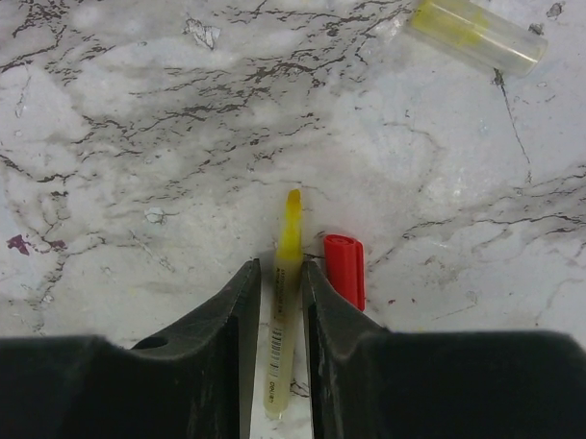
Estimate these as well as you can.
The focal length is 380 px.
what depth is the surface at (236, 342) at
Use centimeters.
Approximately 9.7 centimeters.
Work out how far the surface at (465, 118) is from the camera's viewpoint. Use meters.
Maybe 0.128 meters.
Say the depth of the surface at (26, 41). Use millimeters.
Depth: 129 millimeters.
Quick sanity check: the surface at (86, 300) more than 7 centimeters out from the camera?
Yes.
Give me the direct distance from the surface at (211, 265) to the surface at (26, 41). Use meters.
About 0.102 meters.
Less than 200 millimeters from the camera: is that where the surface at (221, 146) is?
Yes.
